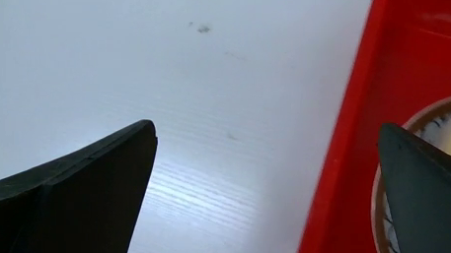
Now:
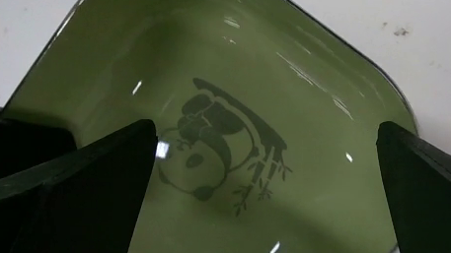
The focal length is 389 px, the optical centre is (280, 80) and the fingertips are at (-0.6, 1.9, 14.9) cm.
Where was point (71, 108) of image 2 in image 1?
out of view
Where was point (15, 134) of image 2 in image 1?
out of view
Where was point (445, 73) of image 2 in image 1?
[238, 59]
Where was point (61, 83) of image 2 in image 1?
out of view
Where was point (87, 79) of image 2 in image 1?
out of view
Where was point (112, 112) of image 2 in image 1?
out of view
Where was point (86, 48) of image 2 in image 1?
out of view
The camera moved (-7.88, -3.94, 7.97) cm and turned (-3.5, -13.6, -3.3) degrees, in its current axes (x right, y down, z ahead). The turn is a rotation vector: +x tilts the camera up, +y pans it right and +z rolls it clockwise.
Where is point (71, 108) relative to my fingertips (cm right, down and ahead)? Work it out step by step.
Match in image 1: out of view, so can't triangulate
Estimated depth ≈ 15.6 cm
Right of the camera = (x - centre x) × depth / focal length = (71 - 280) × 15.6 / 389 = -8.4 cm
Down from the camera = (y - centre y) × depth / focal length = (108 - 80) × 15.6 / 389 = 1.1 cm
From the fingertips = (right, down, depth) - fingertips = (-8.4, 1.1, 15.6) - (-0.6, 1.9, 14.9) = (-7.8, -0.8, 0.7) cm
Between the fingers? no
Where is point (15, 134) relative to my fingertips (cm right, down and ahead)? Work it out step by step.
Match in image 1: out of view, so can't triangulate
Estimated depth ≈ 13.8 cm
Right of the camera = (x - centre x) × depth / focal length = (15 - 280) × 13.8 / 389 = -9.4 cm
Down from the camera = (y - centre y) × depth / focal length = (134 - 80) × 13.8 / 389 = 1.9 cm
From the fingertips = (right, down, depth) - fingertips = (-9.4, 1.9, 13.8) - (-0.6, 1.9, 14.9) = (-8.8, 0.0, -1.1) cm
Between the fingers? no
